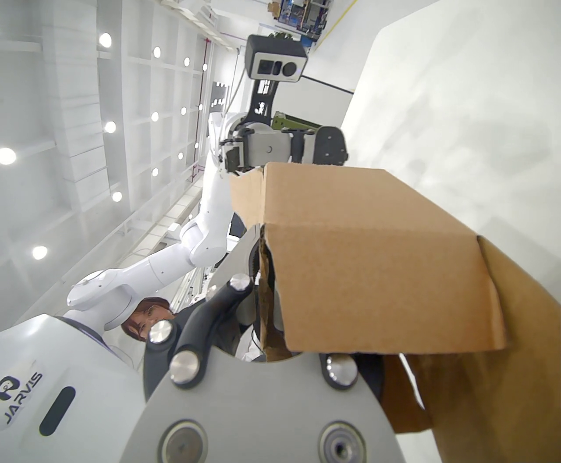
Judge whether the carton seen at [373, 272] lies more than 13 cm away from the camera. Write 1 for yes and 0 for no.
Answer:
0
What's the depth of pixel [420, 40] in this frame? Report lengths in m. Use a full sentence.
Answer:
Seen from the camera, pixel [420, 40] lies at a depth of 0.261 m.
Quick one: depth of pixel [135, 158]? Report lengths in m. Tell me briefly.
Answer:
The z-distance from the camera to pixel [135, 158] is 4.565 m.
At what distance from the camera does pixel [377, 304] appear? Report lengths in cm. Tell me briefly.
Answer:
Pixel [377, 304] sits 6.1 cm from the camera.
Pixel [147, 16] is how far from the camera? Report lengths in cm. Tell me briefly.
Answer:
The distance from the camera to pixel [147, 16] is 361.4 cm.
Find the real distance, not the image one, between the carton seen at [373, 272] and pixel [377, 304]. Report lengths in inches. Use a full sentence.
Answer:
The actual distance between the carton seen at [373, 272] and pixel [377, 304] is close to 0.4 in.
